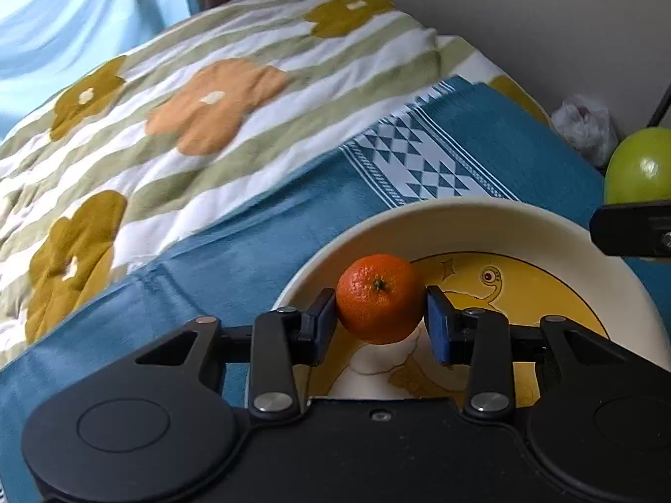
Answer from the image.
A grasp on the mandarin requires a jaw opening of about 3.2cm.
Straight-line distance, the bowl near (x=487, y=212) to the mandarin near (x=378, y=298): 9.3cm.
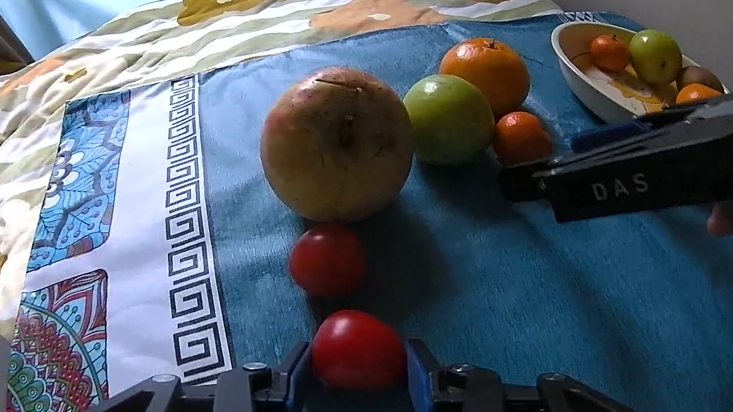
Straight-line distance, the blue cloth near (x=564, y=295) to the small mandarin near (x=522, y=136): 8.9cm.
